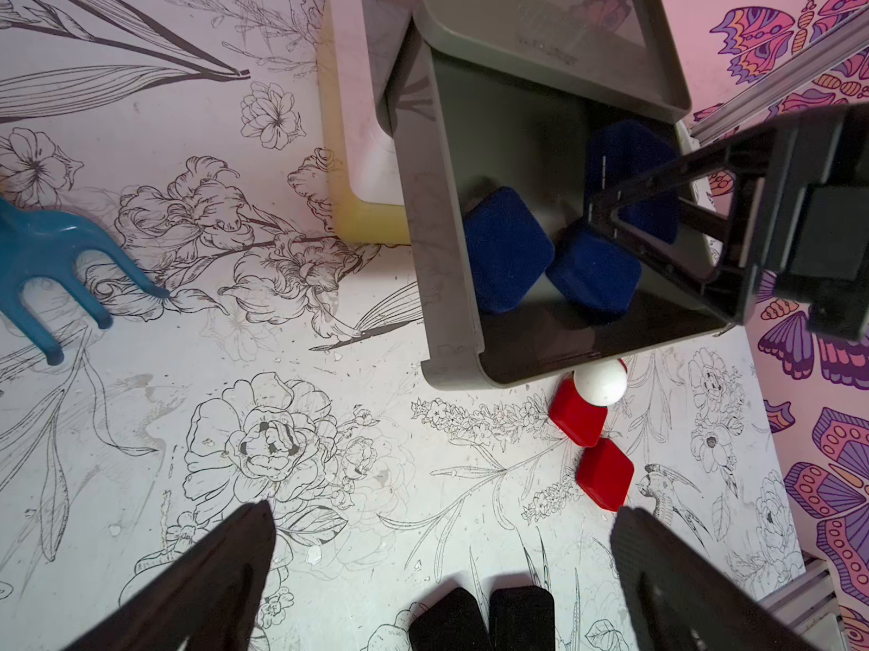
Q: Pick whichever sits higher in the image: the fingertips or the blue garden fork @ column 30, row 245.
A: The blue garden fork @ column 30, row 245.
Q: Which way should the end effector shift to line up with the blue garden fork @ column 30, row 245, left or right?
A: Left.
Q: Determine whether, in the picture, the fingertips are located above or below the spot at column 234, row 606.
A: Above.
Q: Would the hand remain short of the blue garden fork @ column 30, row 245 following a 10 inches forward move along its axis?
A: Nope
